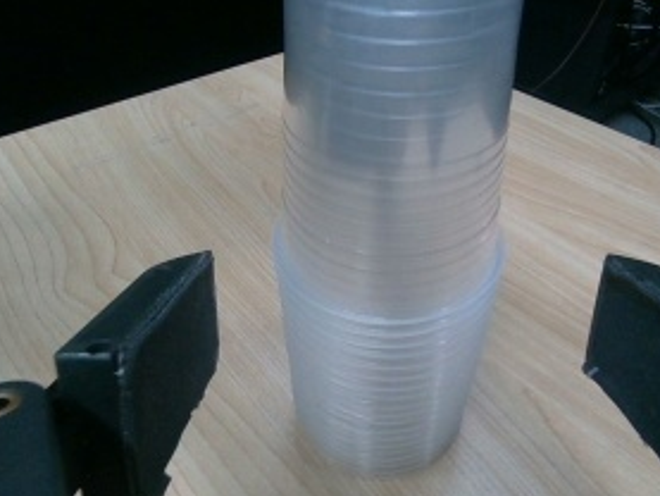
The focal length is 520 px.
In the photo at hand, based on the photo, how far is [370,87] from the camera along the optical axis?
0.339 ft

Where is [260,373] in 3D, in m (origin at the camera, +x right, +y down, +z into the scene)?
(-0.030, 0.056, 0.229)

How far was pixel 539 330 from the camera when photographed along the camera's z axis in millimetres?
244

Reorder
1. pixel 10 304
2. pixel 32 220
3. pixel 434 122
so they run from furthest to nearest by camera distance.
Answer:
pixel 32 220, pixel 10 304, pixel 434 122

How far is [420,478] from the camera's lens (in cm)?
19.1

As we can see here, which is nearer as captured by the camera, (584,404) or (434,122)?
(434,122)

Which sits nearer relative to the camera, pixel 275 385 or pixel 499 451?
pixel 499 451

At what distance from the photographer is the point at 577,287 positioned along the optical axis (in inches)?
10.40

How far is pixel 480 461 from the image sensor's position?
0.640ft

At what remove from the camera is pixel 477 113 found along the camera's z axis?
0.110 metres

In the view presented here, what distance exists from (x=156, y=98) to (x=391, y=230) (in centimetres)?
37.6

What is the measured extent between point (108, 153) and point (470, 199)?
32.1 cm

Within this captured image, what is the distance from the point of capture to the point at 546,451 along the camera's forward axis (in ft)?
0.647

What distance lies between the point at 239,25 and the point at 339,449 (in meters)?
1.002

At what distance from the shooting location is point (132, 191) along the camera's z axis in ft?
1.112

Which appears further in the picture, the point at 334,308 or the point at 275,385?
the point at 275,385

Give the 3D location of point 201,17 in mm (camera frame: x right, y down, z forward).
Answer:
(-230, -412, 948)

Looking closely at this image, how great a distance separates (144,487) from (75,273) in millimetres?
238

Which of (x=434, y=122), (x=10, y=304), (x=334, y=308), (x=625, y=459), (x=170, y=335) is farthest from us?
(x=10, y=304)

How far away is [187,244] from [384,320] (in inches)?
7.51

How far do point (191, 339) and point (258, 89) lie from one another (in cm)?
39.4

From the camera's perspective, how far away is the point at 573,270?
10.81 inches

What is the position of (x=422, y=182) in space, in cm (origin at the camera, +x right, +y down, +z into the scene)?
(2.1, -1.4, 11.5)
